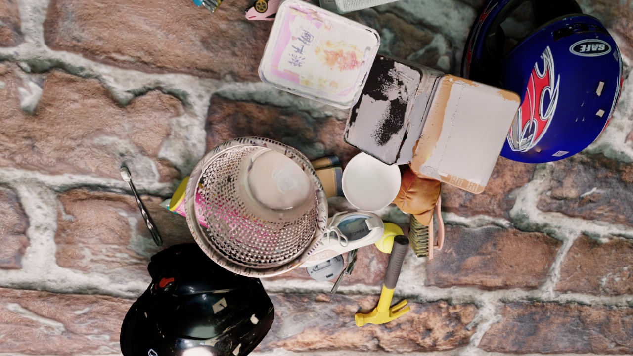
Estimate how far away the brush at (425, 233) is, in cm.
99.4
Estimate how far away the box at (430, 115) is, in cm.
78.1
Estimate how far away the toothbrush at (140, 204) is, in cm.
86.0
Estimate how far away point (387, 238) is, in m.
0.952
